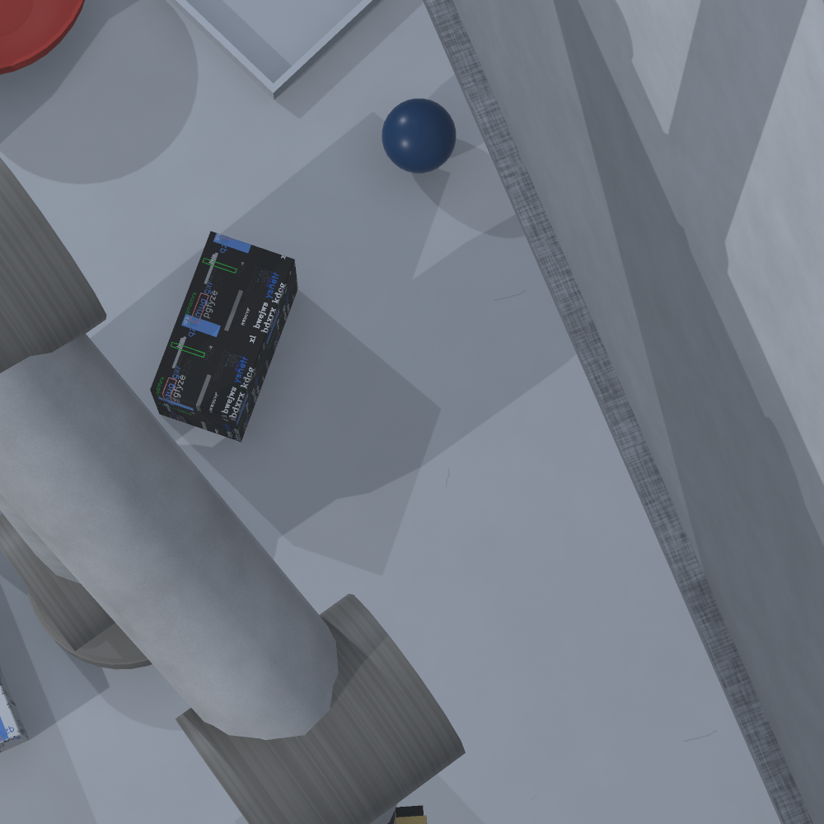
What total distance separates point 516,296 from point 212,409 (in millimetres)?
261

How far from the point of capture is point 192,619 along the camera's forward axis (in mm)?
1179

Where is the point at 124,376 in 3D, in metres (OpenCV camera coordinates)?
(-0.217, -0.027, 1.809)

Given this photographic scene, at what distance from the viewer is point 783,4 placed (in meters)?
1.53

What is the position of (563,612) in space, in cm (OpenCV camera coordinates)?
(11.2, 14.8, 177.3)

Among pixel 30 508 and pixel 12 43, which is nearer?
pixel 30 508

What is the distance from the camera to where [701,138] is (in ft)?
6.04

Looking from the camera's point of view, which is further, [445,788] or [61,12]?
[61,12]

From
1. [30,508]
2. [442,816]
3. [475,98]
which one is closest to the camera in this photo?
[30,508]

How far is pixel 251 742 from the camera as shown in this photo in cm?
122.2

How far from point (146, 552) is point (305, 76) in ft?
2.57

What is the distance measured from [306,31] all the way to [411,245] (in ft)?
0.63

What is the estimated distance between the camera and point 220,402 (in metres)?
1.72

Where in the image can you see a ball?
(419, 135)

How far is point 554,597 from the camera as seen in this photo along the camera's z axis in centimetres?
177.6

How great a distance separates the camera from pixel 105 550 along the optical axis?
1.15 meters

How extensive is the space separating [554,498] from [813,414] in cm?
21.3

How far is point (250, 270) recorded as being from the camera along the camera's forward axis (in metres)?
1.75
